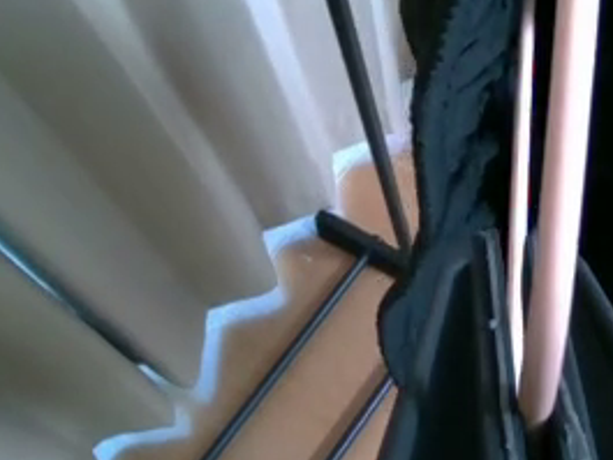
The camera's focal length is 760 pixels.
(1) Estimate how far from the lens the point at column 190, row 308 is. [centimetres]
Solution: approximately 122.1 cm
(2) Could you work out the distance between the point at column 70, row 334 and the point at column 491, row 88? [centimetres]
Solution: approximately 84.5 cm
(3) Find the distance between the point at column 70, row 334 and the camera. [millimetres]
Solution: approximately 965 mm
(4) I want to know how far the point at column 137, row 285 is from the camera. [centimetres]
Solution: approximately 106.8 cm
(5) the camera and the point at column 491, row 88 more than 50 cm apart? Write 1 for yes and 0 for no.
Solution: 0
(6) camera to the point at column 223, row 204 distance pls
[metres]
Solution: approximately 1.103 m
